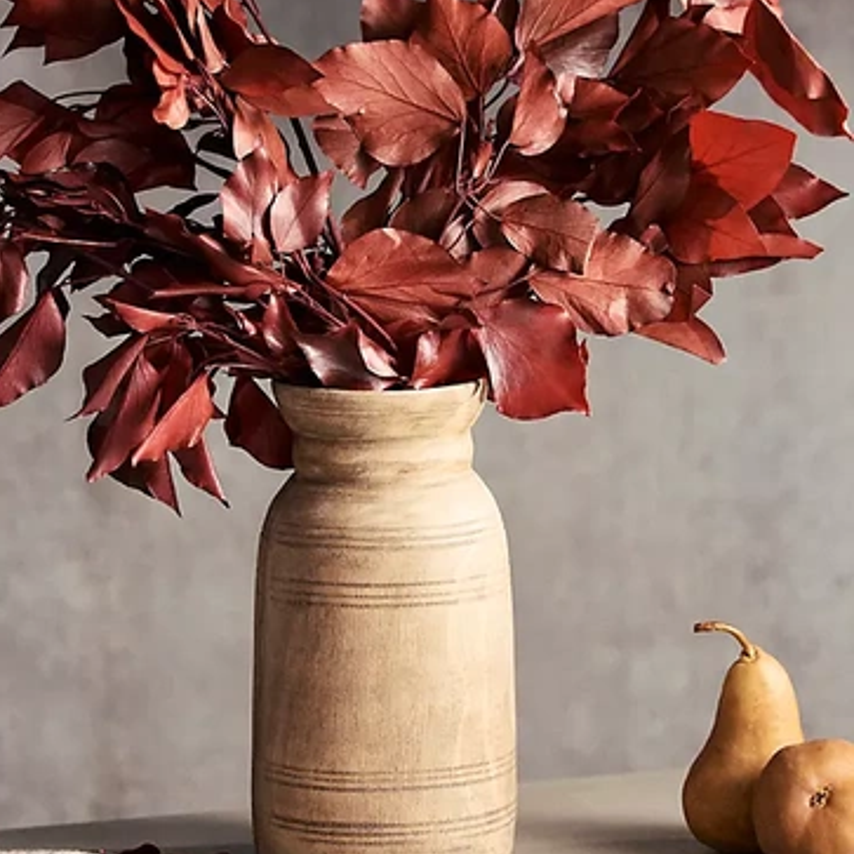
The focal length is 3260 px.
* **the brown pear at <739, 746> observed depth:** 1.7 meters
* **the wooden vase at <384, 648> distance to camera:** 1.6 meters
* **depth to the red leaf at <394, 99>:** 1.6 meters
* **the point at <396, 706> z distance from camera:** 1.6 meters
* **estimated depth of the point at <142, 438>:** 1.6 meters
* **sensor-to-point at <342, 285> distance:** 1.6 meters
